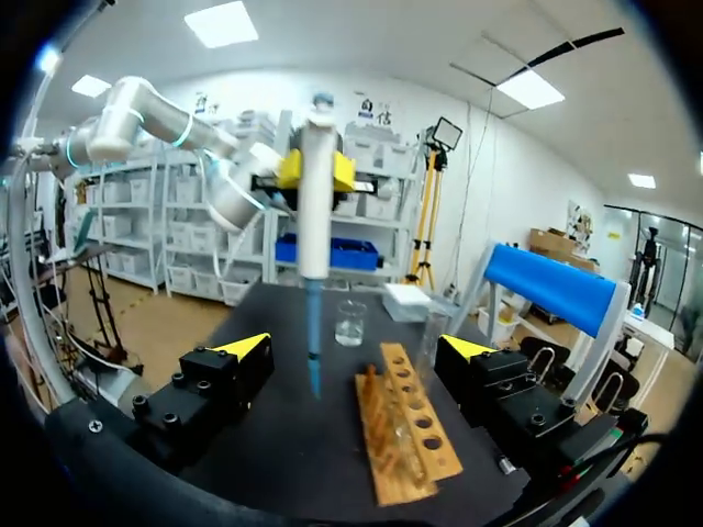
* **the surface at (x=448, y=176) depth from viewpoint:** 2.39 metres.
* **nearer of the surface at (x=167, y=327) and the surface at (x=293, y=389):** The surface at (x=293, y=389).
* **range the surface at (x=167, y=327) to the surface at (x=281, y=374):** 1.79 metres.
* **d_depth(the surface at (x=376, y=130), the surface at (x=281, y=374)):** 1.85 metres.
